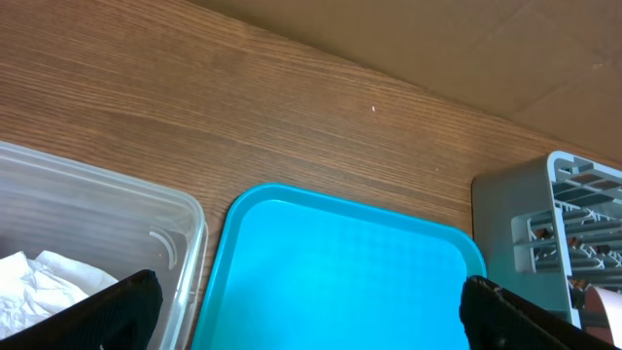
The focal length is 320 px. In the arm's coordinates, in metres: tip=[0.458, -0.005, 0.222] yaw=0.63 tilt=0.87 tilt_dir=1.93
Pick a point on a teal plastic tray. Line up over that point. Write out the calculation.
Teal plastic tray: at (340, 272)
Going straight down, the gripper lands at: (236, 293)
Error right in the image ≈ 0.106 m
Error up in the image ≈ 0.023 m
Image right, in the arm's axes = (cos(yaw), sin(yaw)) = (cos(0.63), sin(0.63)) = (0.808, 0.589)
Image up, in the arm's axes = (-sin(yaw), cos(yaw)) = (-0.589, 0.808)
Move = error right × image right + error up × image up = 0.106 × (0.808, 0.589) + 0.023 × (-0.589, 0.808) = (0.072, 0.081) m
Target = tip + move = (0.458, -0.005) + (0.072, 0.081) = (0.530, 0.076) m
Length of the move = √(0.072² + 0.081²) = 0.108 m
Lined up to begin with (within 0.02 m)? 0.108 ≥ 0.02, so no
